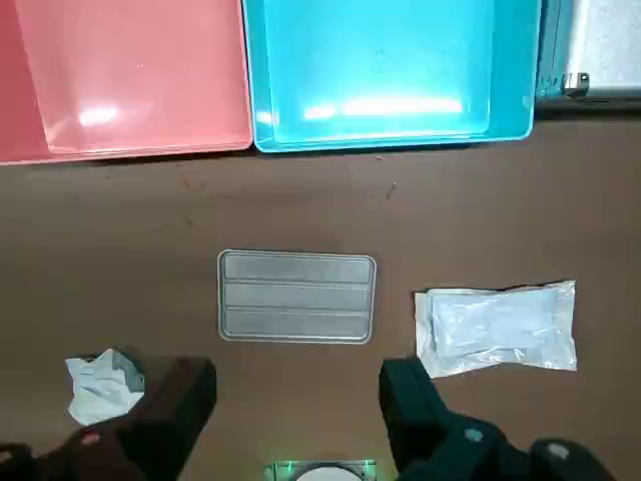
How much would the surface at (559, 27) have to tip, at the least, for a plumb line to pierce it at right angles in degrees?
88
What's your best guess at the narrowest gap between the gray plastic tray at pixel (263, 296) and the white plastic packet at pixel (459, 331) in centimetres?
6
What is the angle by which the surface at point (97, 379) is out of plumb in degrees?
85
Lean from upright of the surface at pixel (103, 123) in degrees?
90
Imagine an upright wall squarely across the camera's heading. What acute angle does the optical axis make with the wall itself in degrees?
13
